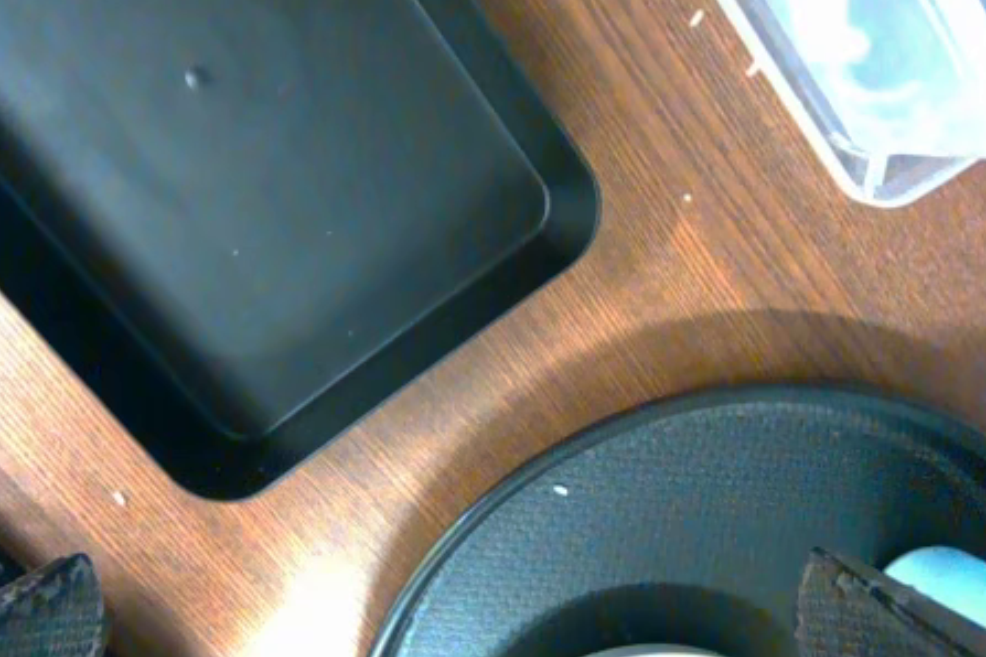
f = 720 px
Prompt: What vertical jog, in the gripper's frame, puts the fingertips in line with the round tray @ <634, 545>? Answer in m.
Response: Down: 0.157 metres.

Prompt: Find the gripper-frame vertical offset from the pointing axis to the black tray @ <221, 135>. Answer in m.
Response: Up: 0.020 metres.

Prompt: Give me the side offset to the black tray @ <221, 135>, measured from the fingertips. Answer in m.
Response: Left: 0.092 metres.

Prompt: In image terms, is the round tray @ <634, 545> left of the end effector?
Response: No.

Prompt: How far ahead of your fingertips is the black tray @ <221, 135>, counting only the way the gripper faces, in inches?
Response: Approx. 8.4 inches.

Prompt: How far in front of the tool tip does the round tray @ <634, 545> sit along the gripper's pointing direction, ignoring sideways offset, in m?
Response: Approx. 0.181 metres.

